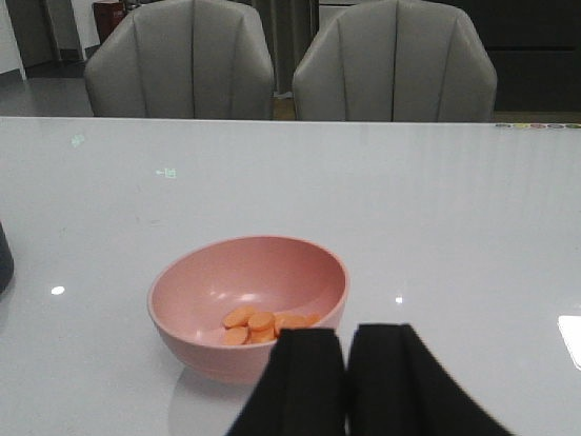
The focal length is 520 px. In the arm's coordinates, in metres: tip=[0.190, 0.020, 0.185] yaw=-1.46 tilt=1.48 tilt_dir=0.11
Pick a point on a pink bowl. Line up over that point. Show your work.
Pink bowl: at (275, 273)
Going straight down, the gripper lands at: (347, 366)
Gap right in the picture ≈ -0.061 m
Gap up in the picture ≈ 0.272 m
Picture right, in the arm's axes = (cos(yaw), sin(yaw)) = (cos(-1.46), sin(-1.46)) = (0.111, -0.994)
Picture up, in the arm's axes = (-sin(yaw), cos(yaw)) = (0.994, 0.111)
Move = gap right * picture right + gap up * picture up = -0.061 * (0.111, -0.994) + 0.272 * (0.994, 0.111) = (0.264, 0.091) m
Target = tip + move = (0.190, 0.020) + (0.264, 0.091) = (0.454, 0.111) m
Length of the move = sqrt(0.264^2 + 0.091^2) = 0.279 m
Lined up before moving (within 0.02 m)? 0.279 >= 0.02, so no
